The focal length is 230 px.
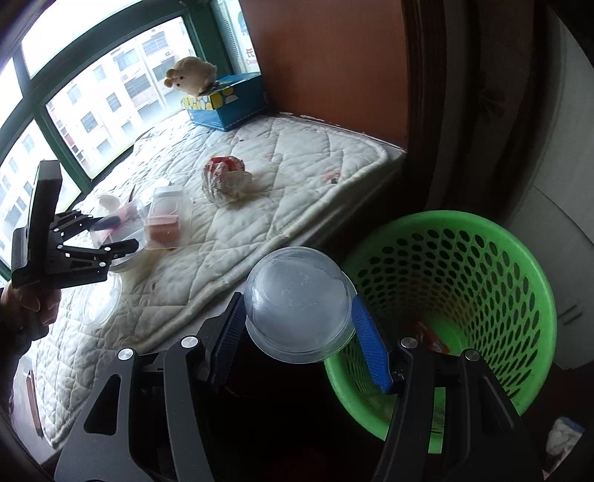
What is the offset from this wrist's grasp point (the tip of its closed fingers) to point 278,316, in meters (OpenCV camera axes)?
(-0.013, 0.009, 0.001)

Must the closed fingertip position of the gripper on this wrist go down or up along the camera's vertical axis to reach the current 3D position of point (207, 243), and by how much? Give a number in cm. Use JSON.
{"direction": "up", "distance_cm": 3.2}

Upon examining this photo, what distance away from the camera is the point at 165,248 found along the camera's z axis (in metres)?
0.24

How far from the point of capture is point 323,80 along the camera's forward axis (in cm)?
27.2

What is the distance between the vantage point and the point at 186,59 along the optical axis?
30.1 cm

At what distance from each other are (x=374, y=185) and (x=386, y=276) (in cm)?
13.1

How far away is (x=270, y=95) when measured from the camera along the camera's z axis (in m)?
0.39

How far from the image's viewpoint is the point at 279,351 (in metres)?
0.12

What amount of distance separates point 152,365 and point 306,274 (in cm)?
10.3

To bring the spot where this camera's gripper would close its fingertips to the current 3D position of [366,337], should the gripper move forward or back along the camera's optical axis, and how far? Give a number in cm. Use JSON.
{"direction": "back", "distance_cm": 3.9}

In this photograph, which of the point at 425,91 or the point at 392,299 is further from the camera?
the point at 392,299

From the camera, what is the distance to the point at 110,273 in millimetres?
243

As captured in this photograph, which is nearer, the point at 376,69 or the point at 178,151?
the point at 376,69

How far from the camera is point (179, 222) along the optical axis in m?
0.23

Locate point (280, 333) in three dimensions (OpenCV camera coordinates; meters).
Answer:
(-0.011, 0.055, 0.125)

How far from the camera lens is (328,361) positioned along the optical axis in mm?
183

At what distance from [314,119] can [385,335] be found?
1.189ft

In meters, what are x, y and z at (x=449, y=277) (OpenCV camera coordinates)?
(0.239, 0.061, 0.303)

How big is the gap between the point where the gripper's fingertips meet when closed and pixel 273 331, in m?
0.02

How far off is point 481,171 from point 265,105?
0.55 meters

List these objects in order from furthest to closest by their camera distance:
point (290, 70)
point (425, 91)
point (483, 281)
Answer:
1. point (290, 70)
2. point (483, 281)
3. point (425, 91)

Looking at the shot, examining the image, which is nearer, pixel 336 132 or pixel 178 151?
pixel 336 132

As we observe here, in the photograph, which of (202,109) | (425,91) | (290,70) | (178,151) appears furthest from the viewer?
(178,151)

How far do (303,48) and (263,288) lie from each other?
32.6 centimetres

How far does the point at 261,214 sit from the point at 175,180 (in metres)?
0.21

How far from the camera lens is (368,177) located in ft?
0.76

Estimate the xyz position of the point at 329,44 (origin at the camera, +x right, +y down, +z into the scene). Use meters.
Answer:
(0.039, -0.252, 0.213)
